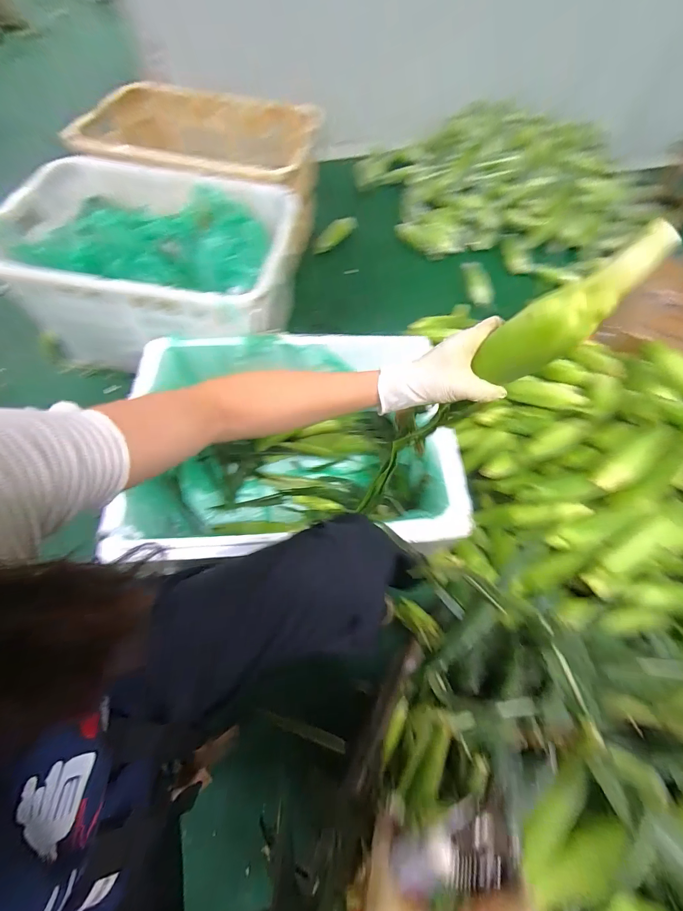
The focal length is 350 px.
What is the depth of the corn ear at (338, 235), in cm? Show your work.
Opposite edges: (313, 252), (355, 218)
Real span ≈ 21.5 cm
Span in pixels = √((355 − 313)² + (252 − 218)²) = 54 px
Depth = focal length × real span ÷ span in pixels = 350 × 21.5 ÷ 54 = 139.4 cm
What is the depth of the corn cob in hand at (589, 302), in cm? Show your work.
Opposite edges: (479, 377), (679, 236)
Real span ≈ 22.3 cm
Span in pixels = √((679 − 479)² + (377 − 236)²) = 245 px
Depth = focal length × real span ÷ span in pixels = 350 × 22.3 ÷ 245 = 31.9 cm
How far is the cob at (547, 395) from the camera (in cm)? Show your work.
Opposite edges: (507, 386), (588, 404)
Real span ≈ 21.9 cm
Span in pixels = √((588 − 507)² + (404 − 386)²) = 83 px
Depth = focal length × real span ÷ span in pixels = 350 × 21.9 ÷ 83 = 92.3 cm
